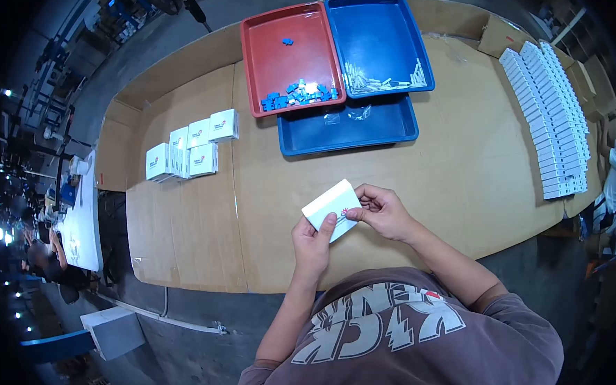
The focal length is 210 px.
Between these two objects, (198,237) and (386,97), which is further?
(198,237)

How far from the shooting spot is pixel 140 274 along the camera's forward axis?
0.616 metres

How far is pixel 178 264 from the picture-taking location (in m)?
0.591

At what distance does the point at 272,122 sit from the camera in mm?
574

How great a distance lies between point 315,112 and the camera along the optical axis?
55.7 cm

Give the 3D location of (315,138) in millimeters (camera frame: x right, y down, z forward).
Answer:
(20, -140, 541)

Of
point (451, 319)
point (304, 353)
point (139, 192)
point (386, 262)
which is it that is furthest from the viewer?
point (139, 192)

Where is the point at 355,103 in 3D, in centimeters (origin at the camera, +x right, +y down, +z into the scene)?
(13.2, -24.8, 54.9)

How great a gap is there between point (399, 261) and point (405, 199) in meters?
0.157

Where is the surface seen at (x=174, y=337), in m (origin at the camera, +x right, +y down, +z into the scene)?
(-1.258, 1.347, 1.359)

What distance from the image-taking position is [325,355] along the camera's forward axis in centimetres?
22.0

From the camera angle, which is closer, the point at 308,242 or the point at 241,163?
the point at 308,242

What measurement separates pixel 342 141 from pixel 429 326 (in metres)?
0.442

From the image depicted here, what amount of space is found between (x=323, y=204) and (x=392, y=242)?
268mm

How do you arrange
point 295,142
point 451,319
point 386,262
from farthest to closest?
point 295,142, point 386,262, point 451,319

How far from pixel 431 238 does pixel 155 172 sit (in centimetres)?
67.2

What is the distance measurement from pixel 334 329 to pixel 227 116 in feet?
1.909

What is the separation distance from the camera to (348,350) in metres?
0.220

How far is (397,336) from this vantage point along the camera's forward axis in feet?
0.714

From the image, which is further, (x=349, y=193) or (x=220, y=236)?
(x=220, y=236)

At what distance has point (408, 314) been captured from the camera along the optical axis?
243mm

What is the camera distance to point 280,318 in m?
0.362

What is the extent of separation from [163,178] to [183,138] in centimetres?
16.6
